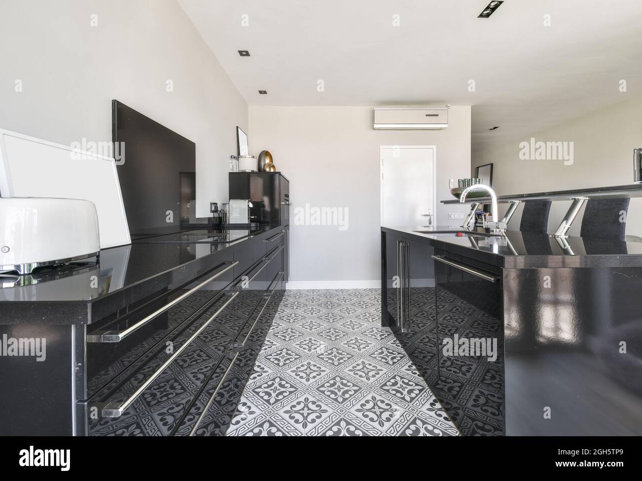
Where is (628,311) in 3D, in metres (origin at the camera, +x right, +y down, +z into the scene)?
(1.02, 0.24, 1.03)

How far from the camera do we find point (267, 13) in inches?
105

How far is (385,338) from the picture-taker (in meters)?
2.71

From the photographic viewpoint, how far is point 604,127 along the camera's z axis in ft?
16.6

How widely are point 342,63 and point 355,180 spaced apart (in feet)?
5.64

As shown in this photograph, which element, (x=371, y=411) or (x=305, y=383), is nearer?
(x=371, y=411)

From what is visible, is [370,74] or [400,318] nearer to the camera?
[400,318]

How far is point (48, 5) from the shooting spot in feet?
4.19

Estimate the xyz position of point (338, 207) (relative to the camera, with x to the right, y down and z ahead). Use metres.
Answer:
(0.27, -0.52, 4.84)

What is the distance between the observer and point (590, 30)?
118 inches

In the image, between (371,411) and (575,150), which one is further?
(575,150)

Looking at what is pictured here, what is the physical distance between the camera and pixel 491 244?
1.40m

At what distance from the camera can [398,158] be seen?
482 centimetres

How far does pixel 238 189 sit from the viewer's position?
3.87m

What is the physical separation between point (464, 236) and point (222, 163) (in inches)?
109

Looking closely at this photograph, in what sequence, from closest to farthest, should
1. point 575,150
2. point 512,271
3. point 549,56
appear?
point 512,271 < point 549,56 < point 575,150

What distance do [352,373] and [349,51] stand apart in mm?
3154

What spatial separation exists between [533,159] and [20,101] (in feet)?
26.5

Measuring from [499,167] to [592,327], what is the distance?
801 centimetres

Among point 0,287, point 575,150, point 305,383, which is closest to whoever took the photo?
point 0,287

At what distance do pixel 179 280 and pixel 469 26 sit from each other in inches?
135

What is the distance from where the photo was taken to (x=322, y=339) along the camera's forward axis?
2683 mm

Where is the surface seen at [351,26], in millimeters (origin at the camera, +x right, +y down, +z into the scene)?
(282, -1994, 2891)
